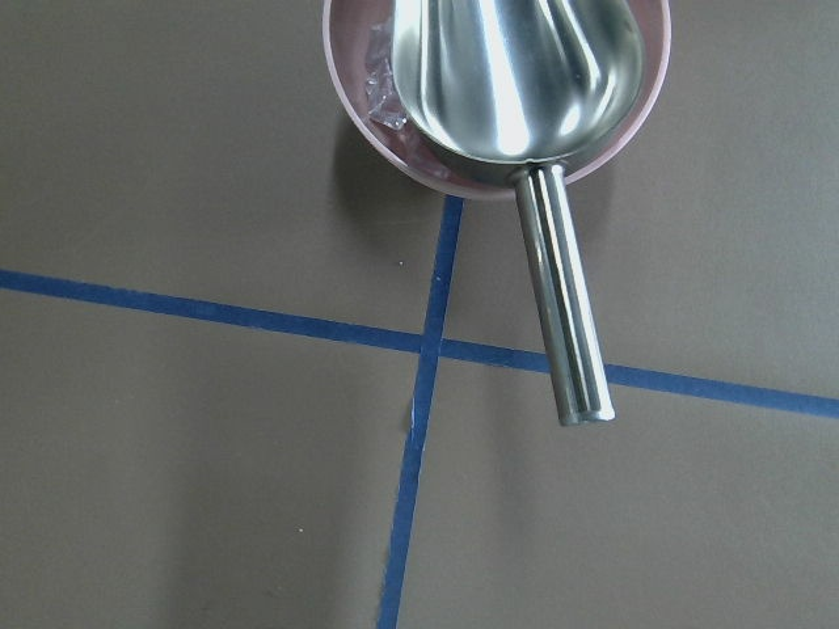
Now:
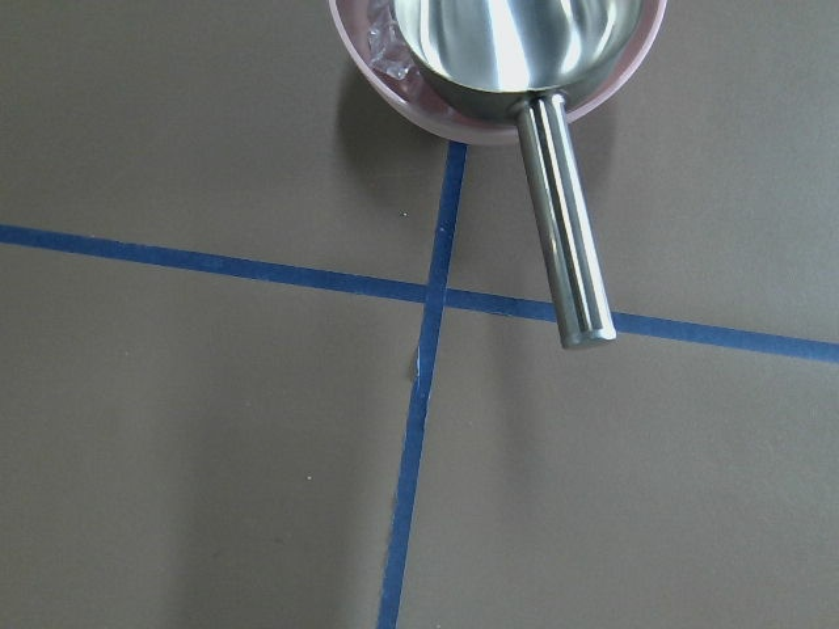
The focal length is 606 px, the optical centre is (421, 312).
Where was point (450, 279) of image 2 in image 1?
[446, 329]
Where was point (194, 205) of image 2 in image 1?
[187, 250]
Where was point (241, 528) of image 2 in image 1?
[231, 581]
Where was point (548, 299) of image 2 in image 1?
[544, 350]
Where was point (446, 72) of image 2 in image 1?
[445, 138]
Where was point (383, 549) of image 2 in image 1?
[375, 604]
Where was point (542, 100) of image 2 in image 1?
[541, 170]
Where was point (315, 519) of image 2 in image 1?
[306, 573]
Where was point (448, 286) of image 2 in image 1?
[444, 336]
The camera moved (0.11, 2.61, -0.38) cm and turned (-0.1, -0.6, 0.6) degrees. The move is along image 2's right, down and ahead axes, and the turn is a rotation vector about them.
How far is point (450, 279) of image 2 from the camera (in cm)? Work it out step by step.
Same point in image 1: (446, 329)
Lens distortion: small
Without the rotation = (446, 329) rotated by (0.1, 0.6, -0.6) degrees = (453, 328)
Disparity in y = 328 - 279 = 49 px
Pixels from centre = 328 - 312 = 16 px
Depth = (focal length * move down - pixels from centre * move ahead) / disparity = (606 * 2.61 - 16 * (-0.38)) / 49 = (1581.66 - (-6.08)) / 49 = 1587.74 / 49 = 32.4 cm
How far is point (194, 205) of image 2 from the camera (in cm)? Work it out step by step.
Same point in image 1: (187, 250)
Lens distortion: small
Without the rotation = (187, 250) rotated by (0.1, 0.6, -0.6) degrees = (194, 252)
Disparity in y = 252 - 205 = 47 px
Pixels from centre = 252 - 312 = -60 px
Depth = (focal length * move down - pixels from centre * move ahead) / disparity = (606 * 2.61 - (-60) * (-0.38)) / 47 = (1581.66 - 22.8) / 47 = 1558.86 / 47 = 33.2 cm
